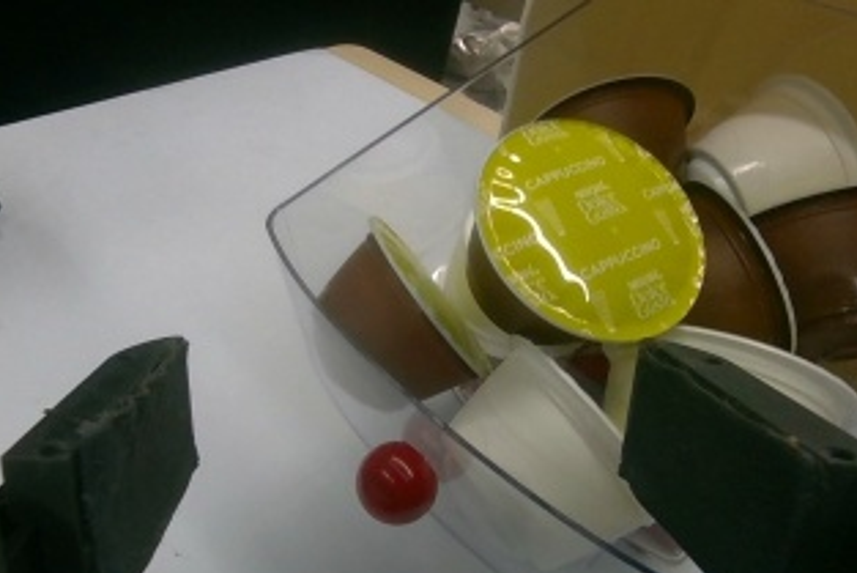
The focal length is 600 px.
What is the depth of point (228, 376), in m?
0.282
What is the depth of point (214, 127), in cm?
44.1
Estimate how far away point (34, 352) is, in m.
0.282
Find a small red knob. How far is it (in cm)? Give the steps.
Location: (398, 481)
Edges: (397, 442), (397, 525)
Span in the image = 525 - 442 = 83 px
True span ≈ 1.6 cm
Distance from the camera = focal length × true span / span in the image = 600 × 1.6 / 83 = 11.6 cm
